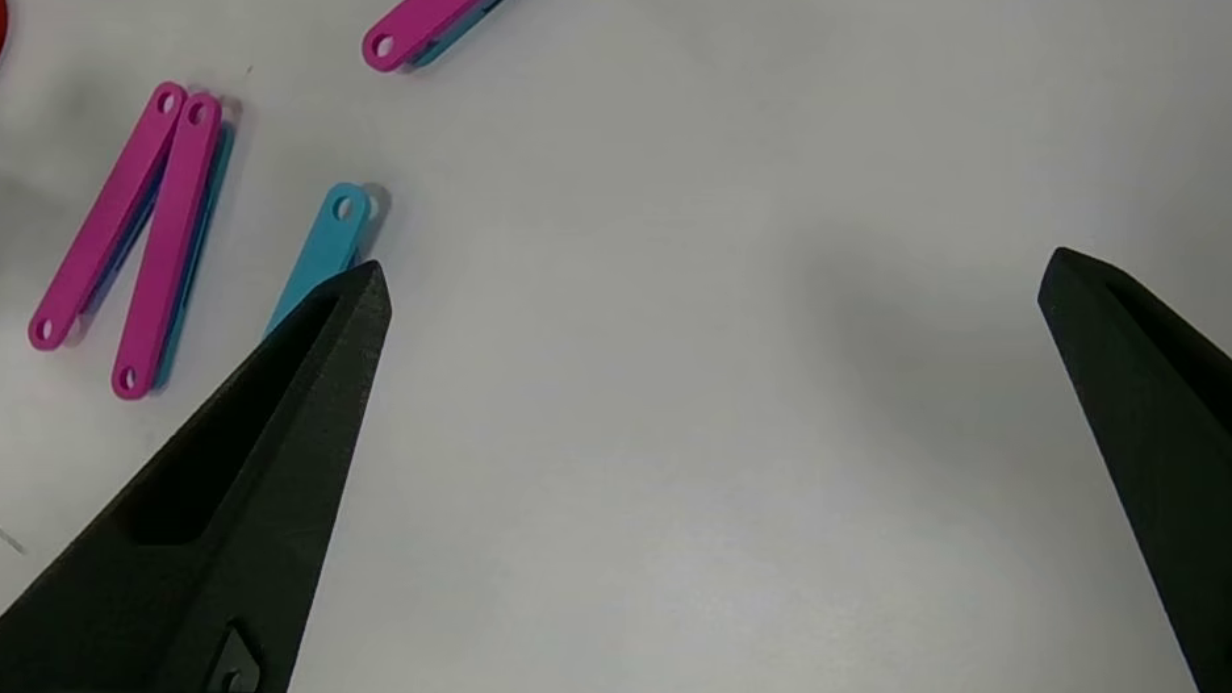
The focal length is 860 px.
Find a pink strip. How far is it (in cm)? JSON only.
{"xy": [132, 178], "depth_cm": 36.1}
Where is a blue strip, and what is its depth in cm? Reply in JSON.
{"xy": [335, 233], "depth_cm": 31.8}
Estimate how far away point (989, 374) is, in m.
0.246
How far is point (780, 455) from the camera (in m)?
0.263
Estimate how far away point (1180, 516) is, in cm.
9.4
